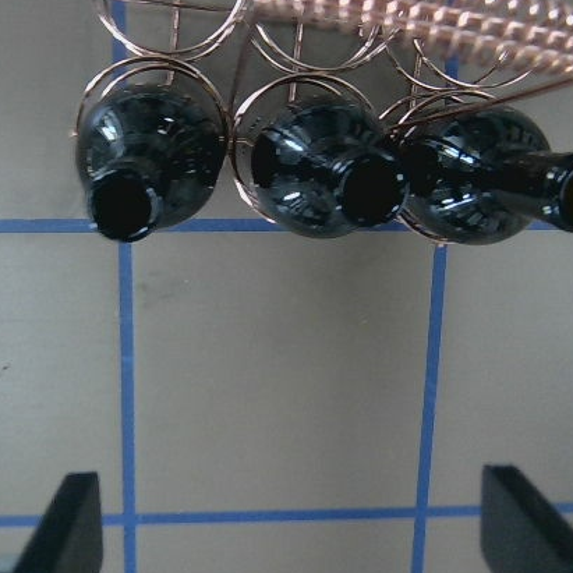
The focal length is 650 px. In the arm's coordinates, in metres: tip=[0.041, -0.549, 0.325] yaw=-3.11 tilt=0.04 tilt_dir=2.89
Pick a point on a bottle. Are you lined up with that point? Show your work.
Bottle: at (488, 176)
Where the gripper would land: (236, 270)
Error right in the image ≈ 0.109 m
Error up in the image ≈ 0.070 m
Image right, in the arm's axes = (cos(yaw), sin(yaw)) = (cos(-3.11), sin(-3.11)) = (-1.000, -0.032)
Image up, in the arm's axes = (-sin(yaw), cos(yaw)) = (0.032, -1.000)
Move = error right * image right + error up * image up = 0.109 * (-1.000, -0.032) + 0.070 * (0.032, -1.000) = (-0.107, -0.073) m
New position = tip + move = (0.041, -0.549) + (-0.107, -0.073) = (-0.066, -0.622) m
Distance to move = sqrt((-0.107)^2 + (-0.073)^2) = 0.130 m
Lined up (within 0.02 m)? 0.130 >= 0.02, so no
